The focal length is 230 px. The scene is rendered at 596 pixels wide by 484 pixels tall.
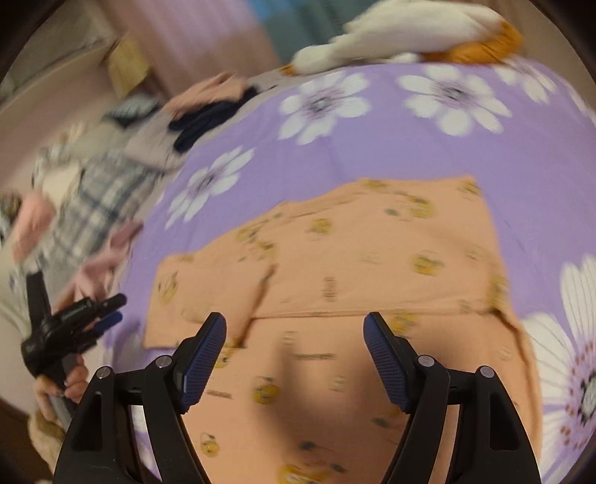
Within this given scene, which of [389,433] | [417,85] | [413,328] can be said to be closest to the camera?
[389,433]

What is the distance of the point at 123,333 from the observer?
29.8 cm

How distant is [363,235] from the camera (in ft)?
0.718

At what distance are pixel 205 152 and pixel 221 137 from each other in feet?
0.226

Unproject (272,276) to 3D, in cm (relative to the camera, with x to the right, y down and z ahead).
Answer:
(-2.6, 2.2, 23.7)

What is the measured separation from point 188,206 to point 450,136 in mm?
518

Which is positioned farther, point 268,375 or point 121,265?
point 121,265

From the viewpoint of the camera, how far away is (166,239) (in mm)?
412

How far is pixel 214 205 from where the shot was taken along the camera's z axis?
40.3cm

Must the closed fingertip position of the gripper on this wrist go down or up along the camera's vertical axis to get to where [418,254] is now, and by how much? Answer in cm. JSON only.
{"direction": "up", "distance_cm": 3.7}

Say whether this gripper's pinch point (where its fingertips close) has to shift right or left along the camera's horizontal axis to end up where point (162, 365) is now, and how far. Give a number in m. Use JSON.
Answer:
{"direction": "left", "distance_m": 0.052}

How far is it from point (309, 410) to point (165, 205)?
23.41 inches

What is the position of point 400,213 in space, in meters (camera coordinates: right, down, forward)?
(0.105, -0.043, 0.215)

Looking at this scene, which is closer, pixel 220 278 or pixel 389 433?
pixel 389 433

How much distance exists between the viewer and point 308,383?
15.4 cm

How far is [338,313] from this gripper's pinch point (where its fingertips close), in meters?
0.063

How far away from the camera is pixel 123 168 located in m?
0.668

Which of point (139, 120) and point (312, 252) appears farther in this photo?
point (139, 120)

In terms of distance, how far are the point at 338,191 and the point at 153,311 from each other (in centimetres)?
30.2

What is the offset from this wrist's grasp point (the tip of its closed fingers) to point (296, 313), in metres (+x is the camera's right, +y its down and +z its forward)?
(-0.002, 0.015, 0.069)

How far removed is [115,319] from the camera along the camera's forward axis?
0.251 meters

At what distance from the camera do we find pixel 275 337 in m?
0.192

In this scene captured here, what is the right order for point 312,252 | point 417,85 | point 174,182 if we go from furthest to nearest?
1. point 174,182
2. point 417,85
3. point 312,252

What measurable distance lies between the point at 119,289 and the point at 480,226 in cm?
62.7

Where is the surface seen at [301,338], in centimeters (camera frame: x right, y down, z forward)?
(0.4, 6.9, 18.1)

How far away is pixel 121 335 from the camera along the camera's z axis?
296mm

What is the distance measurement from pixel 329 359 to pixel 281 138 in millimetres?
457
